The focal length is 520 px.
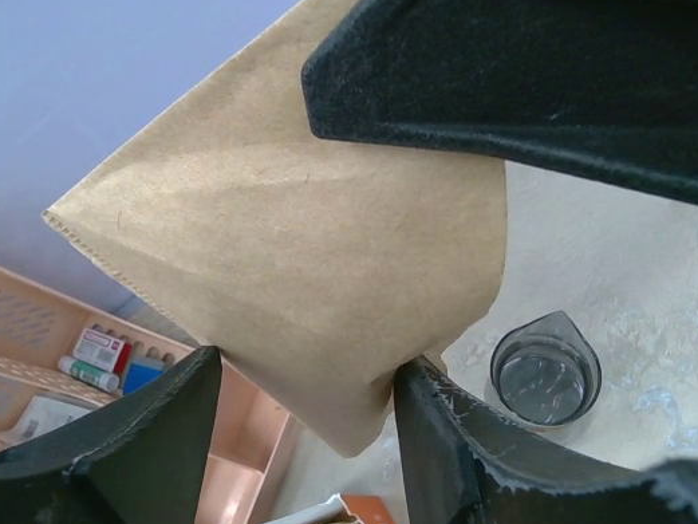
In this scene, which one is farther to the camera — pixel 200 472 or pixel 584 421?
pixel 584 421

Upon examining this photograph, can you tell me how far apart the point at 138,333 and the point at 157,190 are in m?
0.56

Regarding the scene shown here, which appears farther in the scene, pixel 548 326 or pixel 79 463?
pixel 548 326

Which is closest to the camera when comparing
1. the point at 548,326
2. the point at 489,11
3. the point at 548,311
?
the point at 489,11

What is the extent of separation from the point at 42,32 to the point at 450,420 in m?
0.46

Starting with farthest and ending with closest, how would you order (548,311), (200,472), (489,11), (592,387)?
1. (548,311)
2. (592,387)
3. (200,472)
4. (489,11)

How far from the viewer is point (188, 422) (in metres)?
0.11

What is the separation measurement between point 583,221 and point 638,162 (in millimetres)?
500

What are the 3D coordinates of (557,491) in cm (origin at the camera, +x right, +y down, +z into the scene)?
(1.8, 2.0, 4.6)

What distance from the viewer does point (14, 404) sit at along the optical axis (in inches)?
22.28

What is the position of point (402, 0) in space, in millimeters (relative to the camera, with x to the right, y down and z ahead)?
(7, -33, 65)

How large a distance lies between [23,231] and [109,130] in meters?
0.14

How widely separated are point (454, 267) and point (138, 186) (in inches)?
2.63

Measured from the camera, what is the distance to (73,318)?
24.07 inches

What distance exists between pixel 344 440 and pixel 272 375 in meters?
0.04

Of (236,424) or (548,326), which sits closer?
(548,326)

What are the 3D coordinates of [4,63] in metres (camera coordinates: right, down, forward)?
(-0.275, -0.159, 0.407)

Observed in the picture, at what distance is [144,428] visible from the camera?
85mm

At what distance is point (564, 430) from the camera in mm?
458

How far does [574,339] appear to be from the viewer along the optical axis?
1.208 feet

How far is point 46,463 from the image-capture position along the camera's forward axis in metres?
0.07

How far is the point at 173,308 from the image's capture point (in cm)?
12.2

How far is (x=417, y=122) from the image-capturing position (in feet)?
0.25
